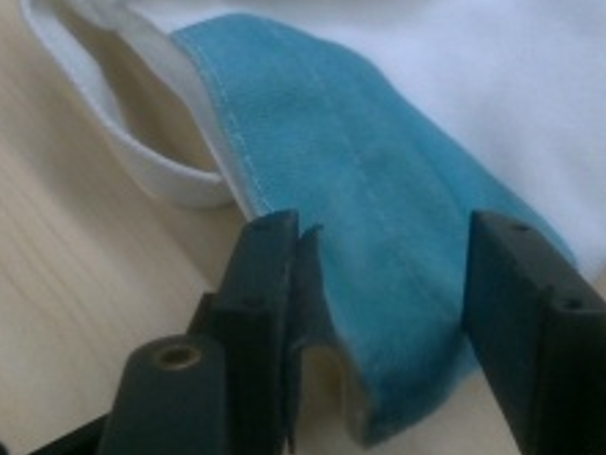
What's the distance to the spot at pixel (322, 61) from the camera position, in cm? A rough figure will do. 13 centimetres
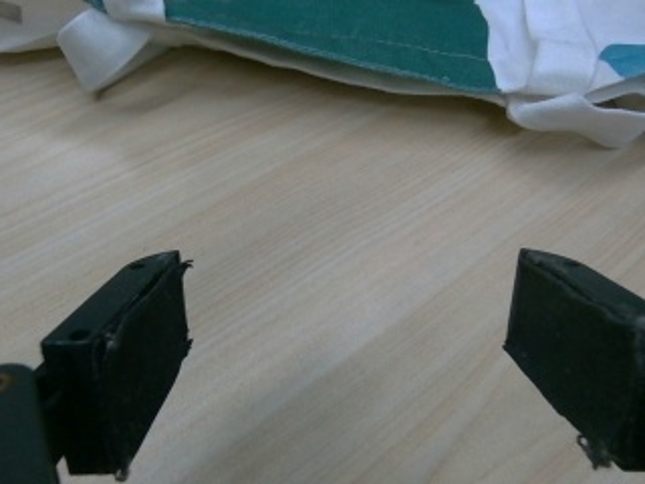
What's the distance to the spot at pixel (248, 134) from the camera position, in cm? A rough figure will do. 20 centimetres
